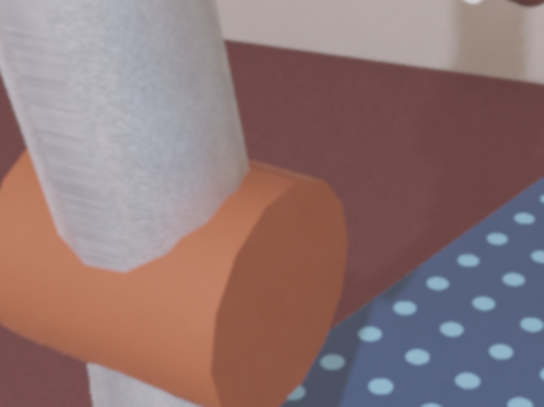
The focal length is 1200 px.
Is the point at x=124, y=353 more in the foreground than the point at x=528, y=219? Yes
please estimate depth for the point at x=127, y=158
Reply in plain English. As far as I can tell, the point at x=127, y=158 is 41.6 cm from the camera.
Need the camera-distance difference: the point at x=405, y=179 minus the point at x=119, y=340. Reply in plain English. The offset in depth of the point at x=405, y=179 relative to the point at x=119, y=340 is 226.3 cm.
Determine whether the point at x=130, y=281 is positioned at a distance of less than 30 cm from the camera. No
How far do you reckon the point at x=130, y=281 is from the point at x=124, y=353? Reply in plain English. From the point at x=130, y=281 to the point at x=124, y=353 it is 3.3 cm.
